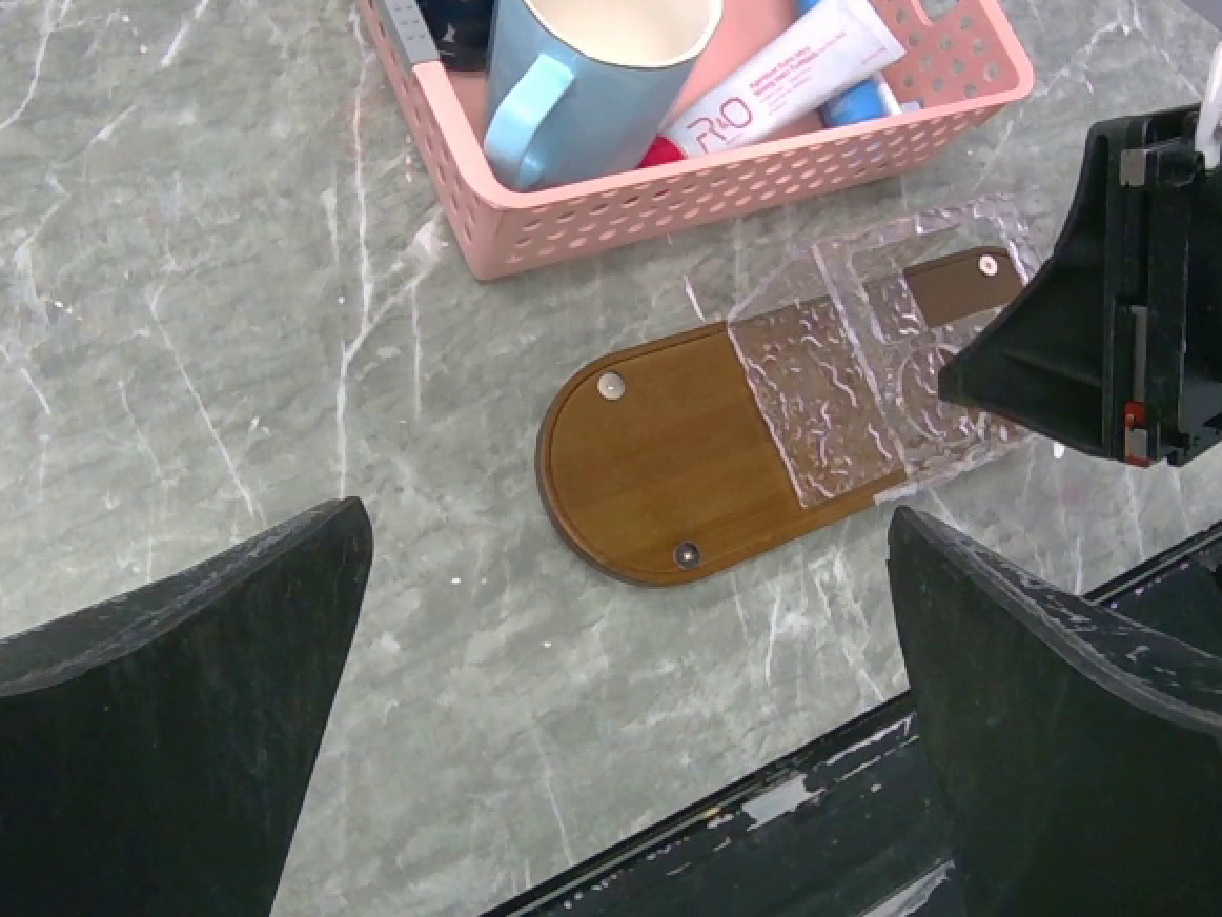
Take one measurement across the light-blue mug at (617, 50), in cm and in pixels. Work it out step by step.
Physical size ≈ 7.8 cm
Opposite edges: (492, 43), (698, 55)
Size in the image = √((698 - 492)² + (55 - 43)²) = 206 px
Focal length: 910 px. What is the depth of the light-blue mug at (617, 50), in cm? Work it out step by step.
Distance from the camera = focal length · physical size / size in the image = 910 · 7.8 / 206 = 34.5 cm
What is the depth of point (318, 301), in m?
0.375
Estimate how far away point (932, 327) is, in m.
0.447
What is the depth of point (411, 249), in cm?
39.6
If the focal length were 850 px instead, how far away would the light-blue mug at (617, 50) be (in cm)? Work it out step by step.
Distance from the camera = focal length · physical size / size in the image = 850 · 7.8 / 206 = 32.2 cm
